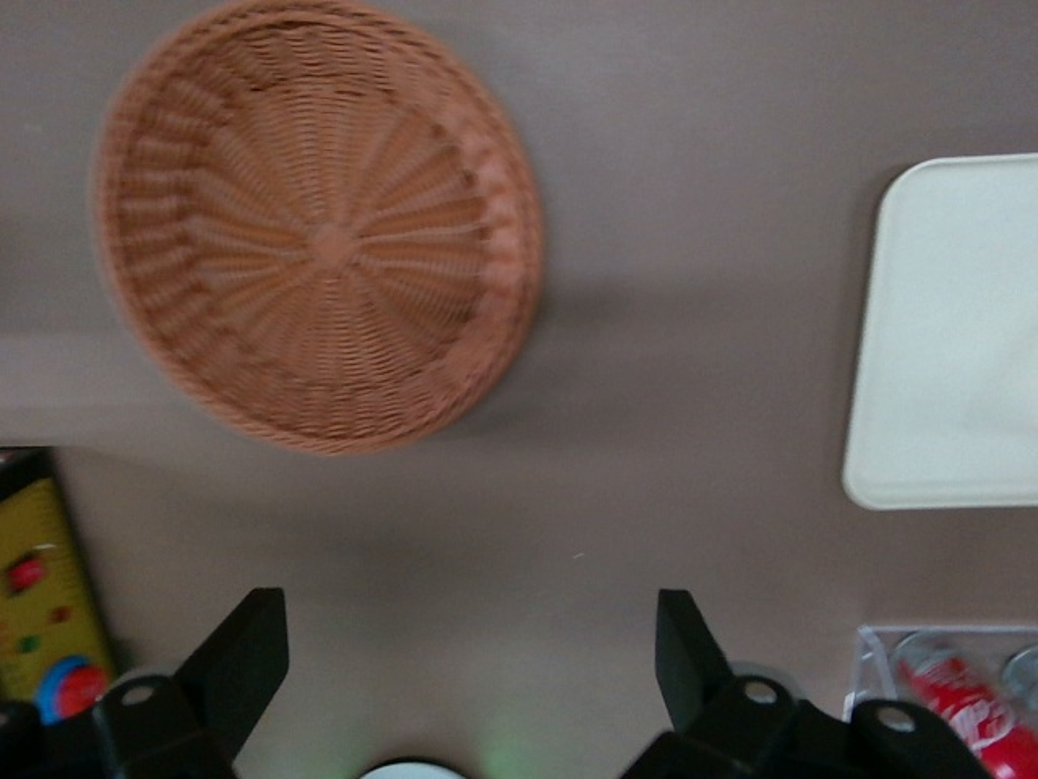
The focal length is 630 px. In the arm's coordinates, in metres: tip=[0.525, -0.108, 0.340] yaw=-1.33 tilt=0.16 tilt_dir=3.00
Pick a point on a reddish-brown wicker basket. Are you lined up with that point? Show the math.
Reddish-brown wicker basket: pixel (318, 215)
Spot straight below the gripper: (530, 332)
Offset right in the image: about -0.152 m
Offset up in the image: about 0.088 m
Image right, in the arm's axes = (cos(yaw), sin(yaw)) = (cos(-1.33), sin(-1.33)) = (0.238, -0.971)
Image up, in the arm's axes = (-sin(yaw), cos(yaw)) = (0.971, 0.238)
Move = offset right * image right + offset up * image up = -0.152 * (0.238, -0.971) + 0.088 * (0.971, 0.238) = (0.049, 0.169) m
Goal = tip + move = (0.525, -0.108) + (0.049, 0.169) = (0.574, 0.061) m
Length of the move = sqrt(0.049^2 + 0.169^2) = 0.176 m
Lined up (within 0.02 m)? 0.176 >= 0.02, so no
